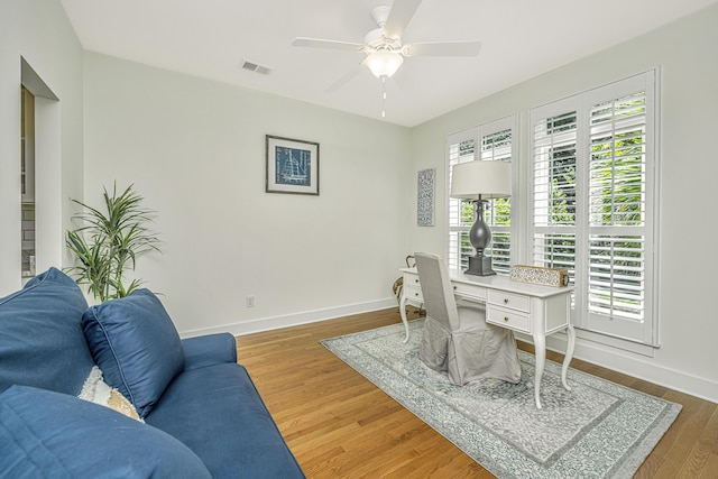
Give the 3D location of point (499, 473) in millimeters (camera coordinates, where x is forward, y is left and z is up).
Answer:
(1479, -655, -1091)

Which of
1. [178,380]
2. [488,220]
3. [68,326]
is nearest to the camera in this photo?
[68,326]

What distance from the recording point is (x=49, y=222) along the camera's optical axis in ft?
6.94

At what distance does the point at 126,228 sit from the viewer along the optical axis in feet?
9.34

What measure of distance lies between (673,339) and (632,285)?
43 cm

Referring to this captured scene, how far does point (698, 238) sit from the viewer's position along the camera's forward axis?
2166 millimetres

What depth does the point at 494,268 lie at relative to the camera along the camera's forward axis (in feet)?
11.1

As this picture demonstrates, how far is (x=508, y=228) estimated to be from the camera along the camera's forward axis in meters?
3.23

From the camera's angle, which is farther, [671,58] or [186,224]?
[186,224]

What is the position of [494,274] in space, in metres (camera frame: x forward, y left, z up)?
(2.82, -1.20, -0.31)

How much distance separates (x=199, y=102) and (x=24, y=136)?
4.47 ft

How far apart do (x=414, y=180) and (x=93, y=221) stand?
3.61m

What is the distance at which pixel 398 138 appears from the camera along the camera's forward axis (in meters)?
4.50

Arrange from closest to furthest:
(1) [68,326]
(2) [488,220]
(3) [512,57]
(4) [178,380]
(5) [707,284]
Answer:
(1) [68,326] < (4) [178,380] < (5) [707,284] < (3) [512,57] < (2) [488,220]

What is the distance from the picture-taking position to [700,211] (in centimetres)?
216

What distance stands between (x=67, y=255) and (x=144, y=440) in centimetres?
246

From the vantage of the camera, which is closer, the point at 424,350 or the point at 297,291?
the point at 424,350

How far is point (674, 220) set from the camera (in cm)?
225

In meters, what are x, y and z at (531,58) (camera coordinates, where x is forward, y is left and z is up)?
(2.72, -1.47, 1.54)

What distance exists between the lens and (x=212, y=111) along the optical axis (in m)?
3.18

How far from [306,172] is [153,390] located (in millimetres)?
2886

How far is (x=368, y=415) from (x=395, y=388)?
360mm

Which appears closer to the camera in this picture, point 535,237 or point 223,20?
point 223,20
